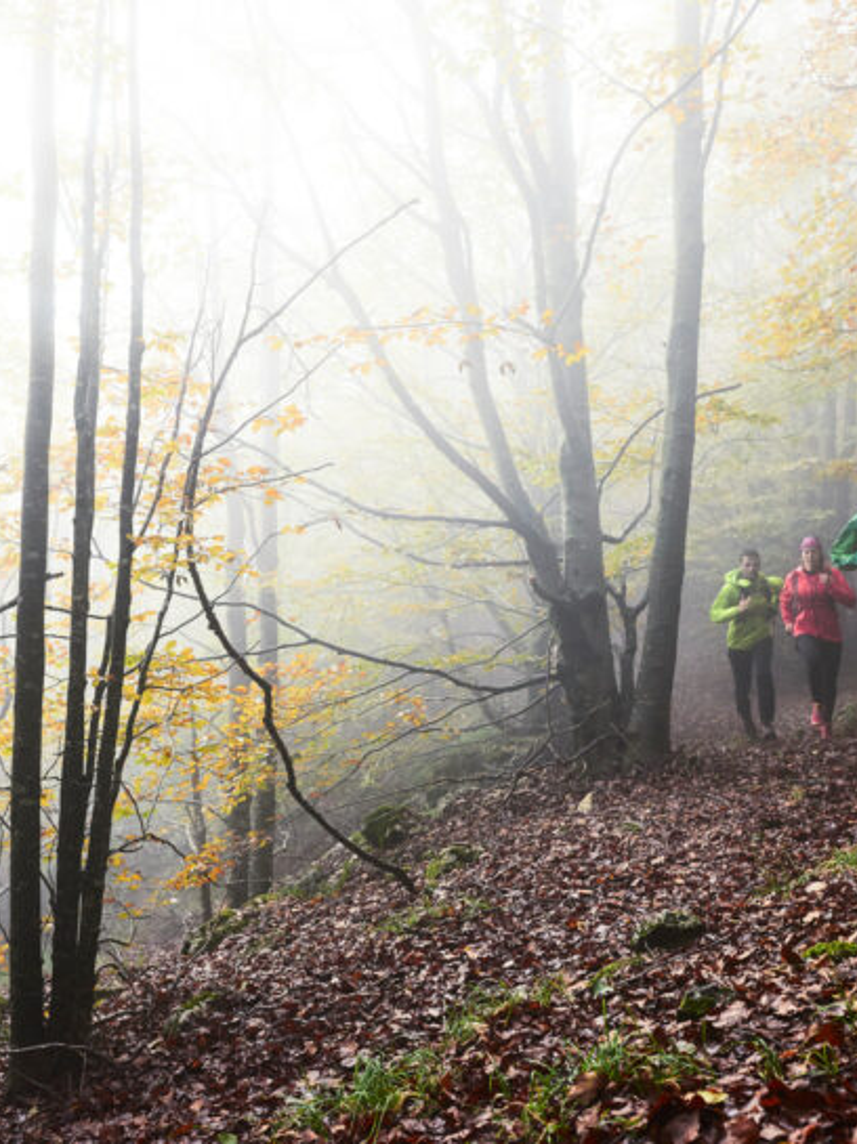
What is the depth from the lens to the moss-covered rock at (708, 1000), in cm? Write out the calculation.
Edge pixels: (676, 1012), (731, 991)
True size parallel to the image plane ≈ 22.8 cm
Apparent size = √((731 − 676)² + (1012 − 991)²) = 59 px
Focal length ≈ 820 px
Depth = focal length × true size / apparent size = 820 × 22.8 / 59 = 316.9 cm
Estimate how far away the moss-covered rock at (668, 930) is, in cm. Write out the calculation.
Edge pixels: (633, 935), (706, 931)
True size parallel to the image plane ≈ 37.0 cm
Apparent size = √((706 − 633)² + (935 − 931)²) = 73 px
Depth = focal length × true size / apparent size = 820 × 37.0 / 73 = 415.6 cm
